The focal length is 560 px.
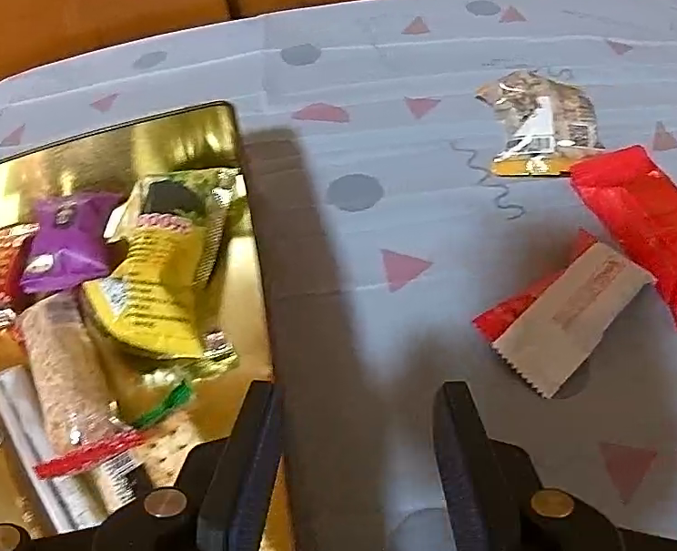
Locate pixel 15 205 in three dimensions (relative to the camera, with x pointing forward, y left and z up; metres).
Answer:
(0.301, 0.199, 0.041)

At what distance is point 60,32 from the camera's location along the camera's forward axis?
471 mm

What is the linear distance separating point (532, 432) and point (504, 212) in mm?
125

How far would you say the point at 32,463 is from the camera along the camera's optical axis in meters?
0.198

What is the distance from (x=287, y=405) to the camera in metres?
0.232

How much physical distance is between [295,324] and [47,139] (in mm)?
266

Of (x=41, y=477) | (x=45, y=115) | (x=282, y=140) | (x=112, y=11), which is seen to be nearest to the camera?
(x=41, y=477)

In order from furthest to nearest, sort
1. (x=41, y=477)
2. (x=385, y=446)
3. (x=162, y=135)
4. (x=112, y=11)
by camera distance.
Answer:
1. (x=112, y=11)
2. (x=162, y=135)
3. (x=385, y=446)
4. (x=41, y=477)

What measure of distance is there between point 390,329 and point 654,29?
379 millimetres

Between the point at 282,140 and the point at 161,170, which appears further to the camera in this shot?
the point at 282,140

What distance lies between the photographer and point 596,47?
385 millimetres

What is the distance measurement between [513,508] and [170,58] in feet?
1.457

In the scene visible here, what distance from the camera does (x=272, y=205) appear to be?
0.309 metres

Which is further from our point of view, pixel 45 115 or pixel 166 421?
pixel 45 115

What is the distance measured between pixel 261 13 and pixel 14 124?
0.252 meters

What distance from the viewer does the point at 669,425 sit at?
202mm

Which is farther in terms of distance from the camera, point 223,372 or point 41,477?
point 223,372

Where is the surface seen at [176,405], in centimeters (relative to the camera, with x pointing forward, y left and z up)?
(21.5, 6.5, -5.3)

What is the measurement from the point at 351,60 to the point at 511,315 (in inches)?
9.75

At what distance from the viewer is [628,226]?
0.264 meters

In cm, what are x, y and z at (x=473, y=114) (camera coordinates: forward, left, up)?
(34.3, -8.7, 10.3)

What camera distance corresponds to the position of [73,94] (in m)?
0.415

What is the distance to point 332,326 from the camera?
25.5 centimetres
